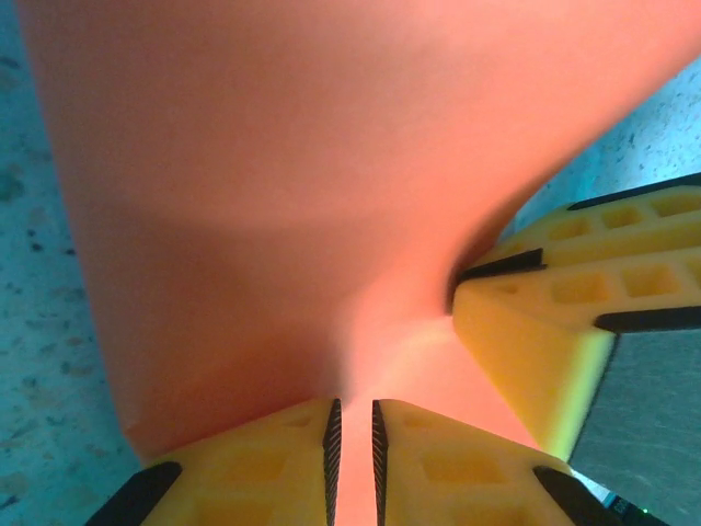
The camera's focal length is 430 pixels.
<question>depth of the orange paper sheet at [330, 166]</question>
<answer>~8.1 cm</answer>
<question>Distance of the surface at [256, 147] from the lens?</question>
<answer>~7.1 cm</answer>
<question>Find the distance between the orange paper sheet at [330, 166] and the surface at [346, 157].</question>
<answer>~0.4 cm</answer>
